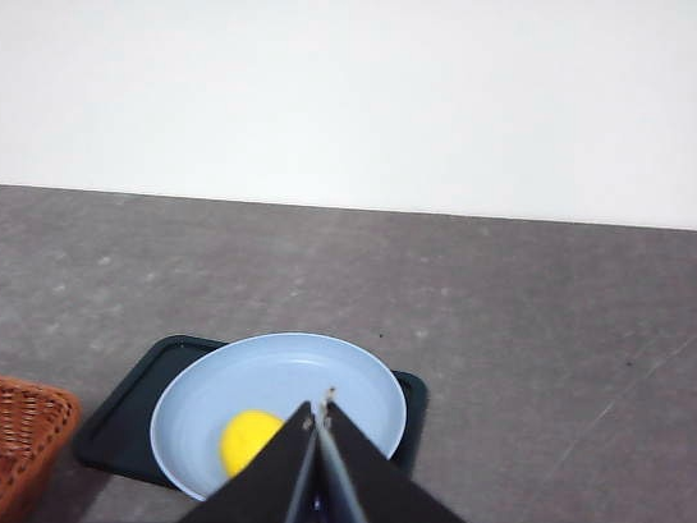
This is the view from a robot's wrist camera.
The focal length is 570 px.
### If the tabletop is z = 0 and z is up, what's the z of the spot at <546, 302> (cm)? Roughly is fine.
0

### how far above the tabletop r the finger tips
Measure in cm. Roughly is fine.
26

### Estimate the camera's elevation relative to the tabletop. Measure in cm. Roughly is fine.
36

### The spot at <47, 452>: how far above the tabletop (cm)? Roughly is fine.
6

